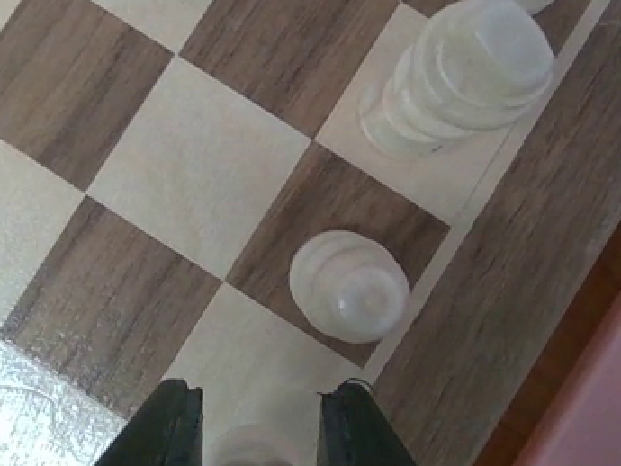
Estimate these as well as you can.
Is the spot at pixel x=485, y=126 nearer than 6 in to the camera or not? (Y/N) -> Y.
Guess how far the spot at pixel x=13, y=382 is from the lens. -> Around 127 mm.
